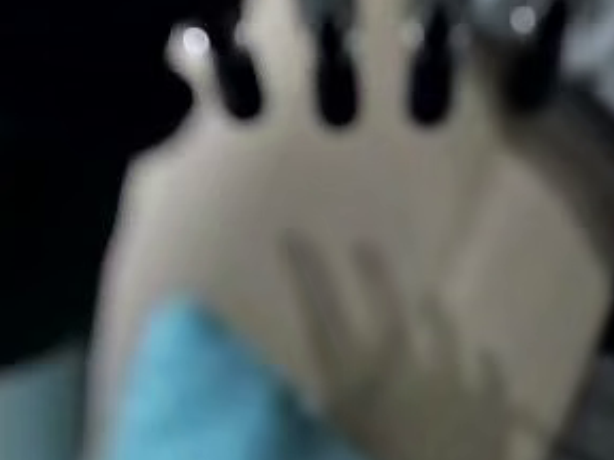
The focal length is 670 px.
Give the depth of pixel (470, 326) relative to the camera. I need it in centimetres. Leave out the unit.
36.6
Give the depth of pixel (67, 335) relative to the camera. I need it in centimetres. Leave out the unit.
9.9
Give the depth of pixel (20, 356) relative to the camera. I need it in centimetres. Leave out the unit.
9.1
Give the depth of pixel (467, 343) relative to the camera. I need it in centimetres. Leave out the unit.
36.6
